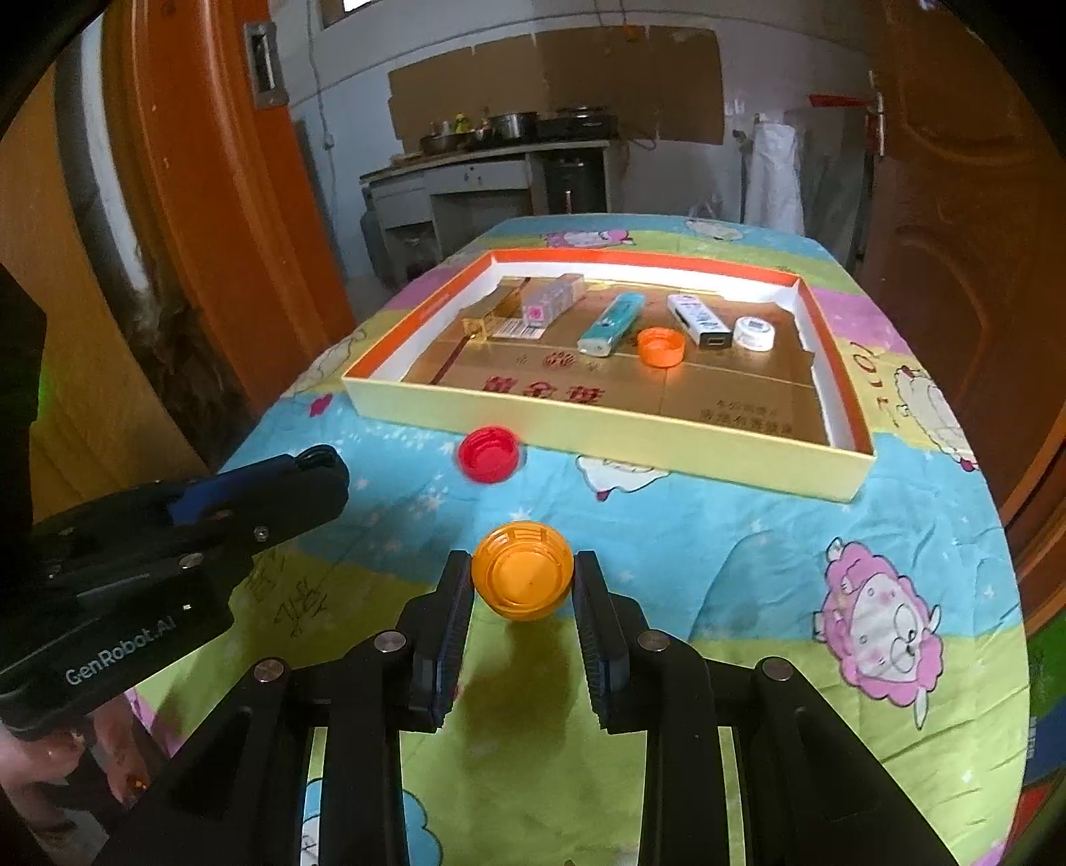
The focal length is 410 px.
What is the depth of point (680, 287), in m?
0.330
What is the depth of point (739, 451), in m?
0.165
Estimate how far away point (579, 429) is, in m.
0.193
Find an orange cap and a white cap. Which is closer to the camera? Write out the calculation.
Orange cap: at (524, 563), depth ≈ 11.9 cm
White cap: at (753, 332), depth ≈ 24.1 cm
Comparison: 11.9 < 24.1
Closer to the camera: orange cap
